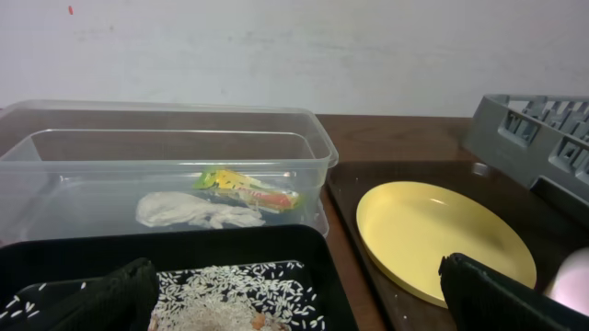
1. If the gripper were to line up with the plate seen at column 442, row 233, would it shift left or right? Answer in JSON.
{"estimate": "right"}
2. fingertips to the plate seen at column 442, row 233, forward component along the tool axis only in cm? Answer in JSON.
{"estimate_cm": 20.8}
